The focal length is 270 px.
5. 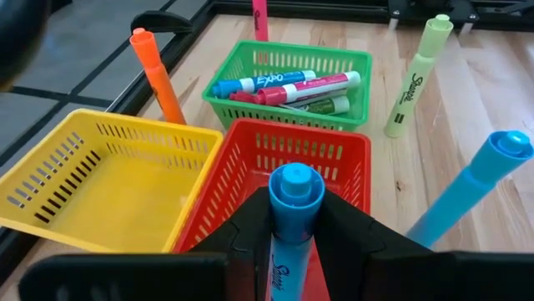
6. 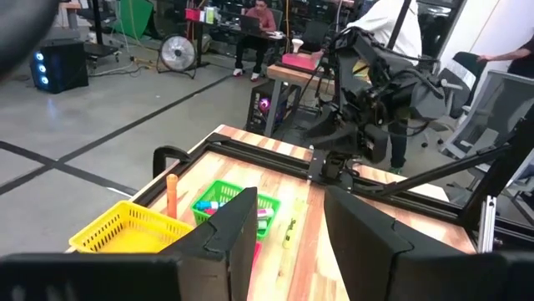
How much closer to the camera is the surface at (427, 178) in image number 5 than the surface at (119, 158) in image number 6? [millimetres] 1847mm.
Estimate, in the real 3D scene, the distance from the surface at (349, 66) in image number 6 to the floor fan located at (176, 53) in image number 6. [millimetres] About 3742mm.
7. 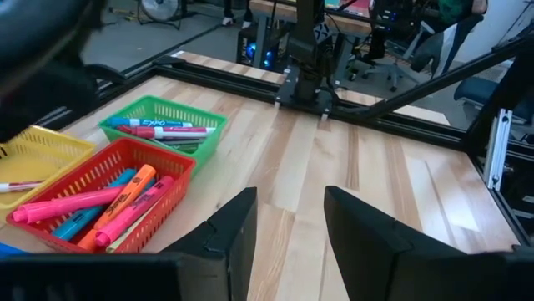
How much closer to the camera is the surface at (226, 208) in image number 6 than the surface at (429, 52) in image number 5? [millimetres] 131mm.
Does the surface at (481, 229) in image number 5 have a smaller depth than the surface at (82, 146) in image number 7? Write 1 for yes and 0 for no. 1
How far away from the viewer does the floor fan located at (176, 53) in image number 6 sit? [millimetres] About 3872mm.
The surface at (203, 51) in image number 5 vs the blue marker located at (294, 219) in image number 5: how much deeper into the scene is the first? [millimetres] About 328mm.
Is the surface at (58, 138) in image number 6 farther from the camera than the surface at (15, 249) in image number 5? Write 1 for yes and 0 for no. 1
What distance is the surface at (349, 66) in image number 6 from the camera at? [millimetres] About 678mm.
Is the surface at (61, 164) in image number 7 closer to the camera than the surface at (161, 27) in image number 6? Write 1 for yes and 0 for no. 1
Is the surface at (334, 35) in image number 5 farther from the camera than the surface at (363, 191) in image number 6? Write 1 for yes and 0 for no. 0
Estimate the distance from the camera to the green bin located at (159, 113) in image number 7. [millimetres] About 460mm.
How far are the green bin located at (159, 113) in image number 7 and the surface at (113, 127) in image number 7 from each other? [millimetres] About 95mm.
